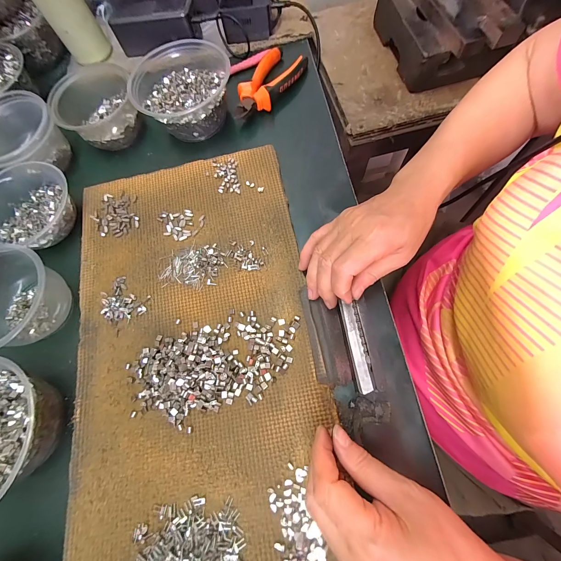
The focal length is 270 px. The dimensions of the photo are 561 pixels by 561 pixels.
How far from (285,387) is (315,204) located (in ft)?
0.718

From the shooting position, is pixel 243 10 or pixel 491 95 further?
pixel 243 10

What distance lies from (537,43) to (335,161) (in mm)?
211

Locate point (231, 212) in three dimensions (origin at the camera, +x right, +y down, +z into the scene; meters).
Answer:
(-0.062, -0.086, 0.336)

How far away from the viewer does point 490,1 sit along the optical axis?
13.68 inches

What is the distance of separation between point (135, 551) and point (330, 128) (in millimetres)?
512

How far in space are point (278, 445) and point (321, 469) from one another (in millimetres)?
76

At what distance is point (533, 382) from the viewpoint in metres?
0.173

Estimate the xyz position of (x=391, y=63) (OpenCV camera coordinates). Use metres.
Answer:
(0.177, -0.346, 0.425)

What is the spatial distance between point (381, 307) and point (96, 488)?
1.089 ft

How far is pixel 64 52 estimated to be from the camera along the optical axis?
0.463 metres

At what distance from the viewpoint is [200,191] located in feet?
1.150

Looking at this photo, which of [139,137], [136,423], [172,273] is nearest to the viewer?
[136,423]

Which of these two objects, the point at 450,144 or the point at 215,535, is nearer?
the point at 215,535

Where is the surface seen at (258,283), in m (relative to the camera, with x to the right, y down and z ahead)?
(-0.025, 0.003, 0.302)

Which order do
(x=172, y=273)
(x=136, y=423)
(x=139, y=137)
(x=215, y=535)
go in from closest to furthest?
1. (x=215, y=535)
2. (x=136, y=423)
3. (x=172, y=273)
4. (x=139, y=137)

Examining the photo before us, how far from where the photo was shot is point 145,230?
33.9 cm

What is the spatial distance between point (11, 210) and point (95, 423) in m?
0.308

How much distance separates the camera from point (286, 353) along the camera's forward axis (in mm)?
272

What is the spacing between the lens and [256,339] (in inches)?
11.02

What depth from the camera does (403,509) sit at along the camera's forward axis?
0.557 feet

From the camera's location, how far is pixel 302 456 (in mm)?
243

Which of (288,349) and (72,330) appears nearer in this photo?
(288,349)
